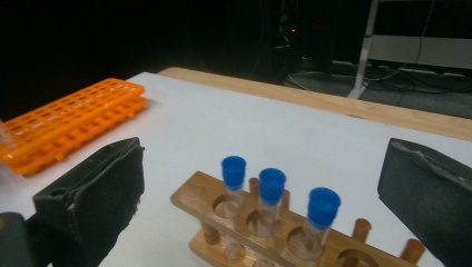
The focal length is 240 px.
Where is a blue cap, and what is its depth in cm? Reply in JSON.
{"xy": [273, 179], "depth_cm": 14.6}
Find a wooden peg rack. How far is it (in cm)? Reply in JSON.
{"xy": [195, 197], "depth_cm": 18.7}
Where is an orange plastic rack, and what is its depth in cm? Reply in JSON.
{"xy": [51, 130], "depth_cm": 37.3}
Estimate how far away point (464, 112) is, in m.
1.342
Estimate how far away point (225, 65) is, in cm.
177.4
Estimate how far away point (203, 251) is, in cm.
22.5
